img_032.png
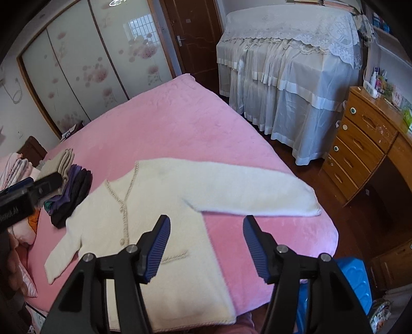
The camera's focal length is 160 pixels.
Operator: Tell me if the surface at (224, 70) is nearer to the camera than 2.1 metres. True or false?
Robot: true
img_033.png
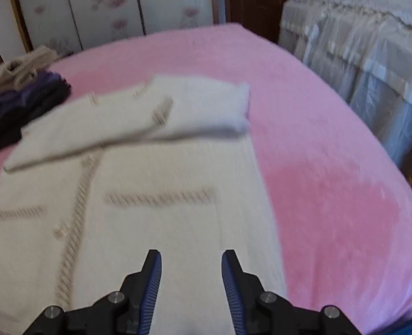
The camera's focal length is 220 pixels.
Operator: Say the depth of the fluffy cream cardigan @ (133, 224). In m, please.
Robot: about 0.243 metres
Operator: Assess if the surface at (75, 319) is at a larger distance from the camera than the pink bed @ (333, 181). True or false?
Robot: false
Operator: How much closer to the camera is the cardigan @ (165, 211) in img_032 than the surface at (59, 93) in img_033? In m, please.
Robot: 0.105 metres
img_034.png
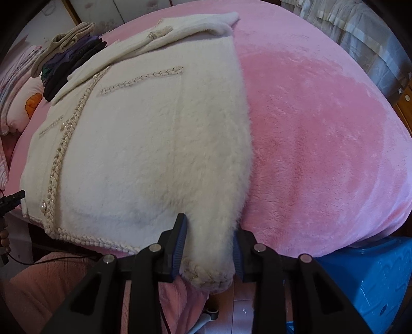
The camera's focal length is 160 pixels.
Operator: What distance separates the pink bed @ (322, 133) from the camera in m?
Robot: about 0.108 metres
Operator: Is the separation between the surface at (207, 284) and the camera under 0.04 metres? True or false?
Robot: false
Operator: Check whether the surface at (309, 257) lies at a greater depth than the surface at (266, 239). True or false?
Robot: false
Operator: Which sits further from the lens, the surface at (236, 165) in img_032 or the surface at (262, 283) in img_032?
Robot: the surface at (236, 165) in img_032
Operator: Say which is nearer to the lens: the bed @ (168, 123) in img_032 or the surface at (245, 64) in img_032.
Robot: the bed @ (168, 123) in img_032
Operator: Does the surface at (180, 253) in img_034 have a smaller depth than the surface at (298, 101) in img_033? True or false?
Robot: true
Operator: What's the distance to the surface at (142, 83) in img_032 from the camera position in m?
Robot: about 1.745 metres
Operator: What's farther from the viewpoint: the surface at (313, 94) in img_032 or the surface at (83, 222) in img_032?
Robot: the surface at (313, 94) in img_032
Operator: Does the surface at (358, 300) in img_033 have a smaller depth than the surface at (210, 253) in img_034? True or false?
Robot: false
